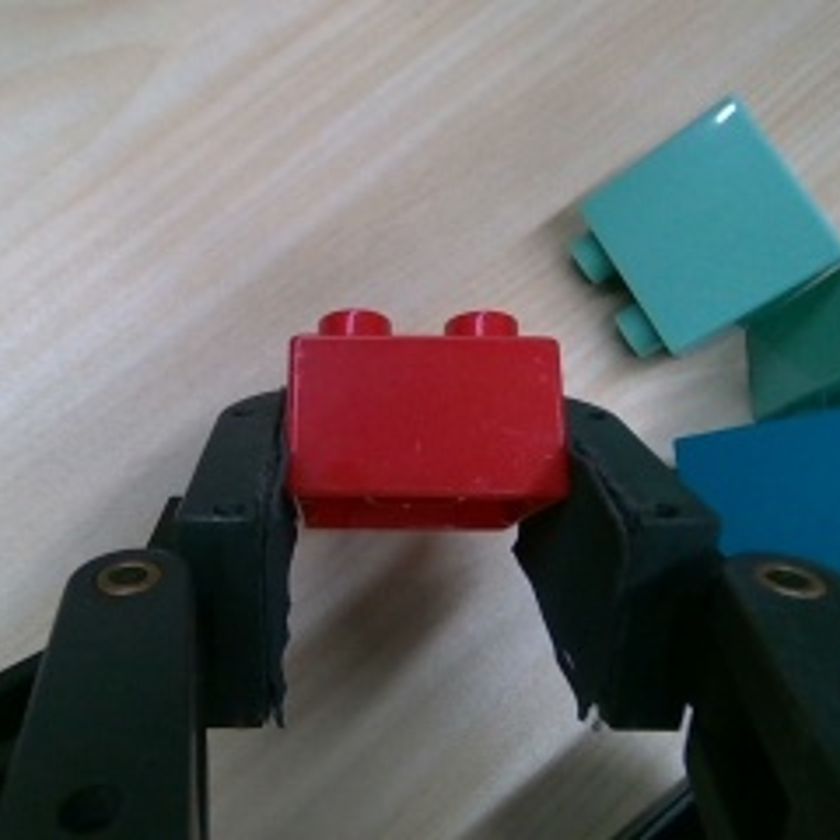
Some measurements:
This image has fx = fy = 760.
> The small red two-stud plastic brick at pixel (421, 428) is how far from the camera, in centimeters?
I'd estimate 8.7cm.
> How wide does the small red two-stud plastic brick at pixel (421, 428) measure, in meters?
Somewhere near 0.032m.
